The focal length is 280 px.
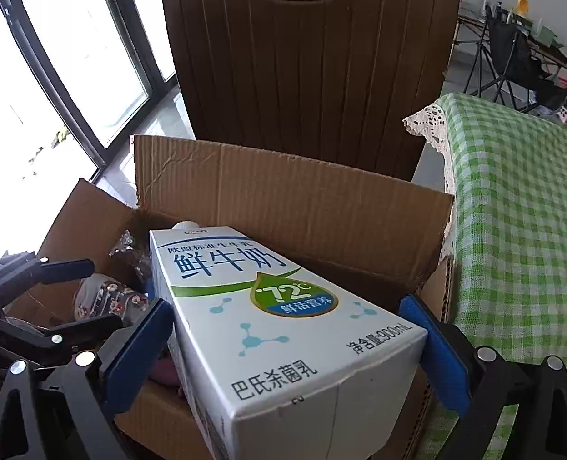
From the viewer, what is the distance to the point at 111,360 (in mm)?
68

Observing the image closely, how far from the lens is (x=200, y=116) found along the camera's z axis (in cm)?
42.9

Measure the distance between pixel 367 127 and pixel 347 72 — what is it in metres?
0.090

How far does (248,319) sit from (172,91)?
6.487ft

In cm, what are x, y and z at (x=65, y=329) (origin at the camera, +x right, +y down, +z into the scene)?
(-12.7, 6.0, 11.9)

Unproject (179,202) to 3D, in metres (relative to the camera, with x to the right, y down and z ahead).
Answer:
(-0.102, -0.027, 0.262)

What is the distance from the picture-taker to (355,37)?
0.931 ft

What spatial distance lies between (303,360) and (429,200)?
15.8 centimetres

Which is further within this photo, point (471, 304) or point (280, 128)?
point (280, 128)

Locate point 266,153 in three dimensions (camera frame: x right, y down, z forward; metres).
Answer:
(-0.013, -0.060, 0.214)

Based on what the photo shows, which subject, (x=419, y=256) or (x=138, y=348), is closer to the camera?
(x=138, y=348)

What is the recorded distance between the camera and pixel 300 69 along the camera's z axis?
340mm

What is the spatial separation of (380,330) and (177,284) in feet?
0.285

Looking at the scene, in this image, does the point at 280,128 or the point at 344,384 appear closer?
the point at 344,384

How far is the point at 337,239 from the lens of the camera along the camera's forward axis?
222mm

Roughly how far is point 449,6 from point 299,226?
0.312 m

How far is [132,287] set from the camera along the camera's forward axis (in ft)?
0.976

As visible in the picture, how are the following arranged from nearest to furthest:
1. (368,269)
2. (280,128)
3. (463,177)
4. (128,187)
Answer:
(463,177)
(368,269)
(280,128)
(128,187)

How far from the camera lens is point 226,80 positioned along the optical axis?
374 millimetres

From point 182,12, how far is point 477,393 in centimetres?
47.0

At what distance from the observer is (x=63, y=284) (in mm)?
225

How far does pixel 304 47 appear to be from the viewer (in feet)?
1.032

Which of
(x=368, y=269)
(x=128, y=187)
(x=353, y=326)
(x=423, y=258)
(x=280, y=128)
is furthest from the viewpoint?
(x=128, y=187)
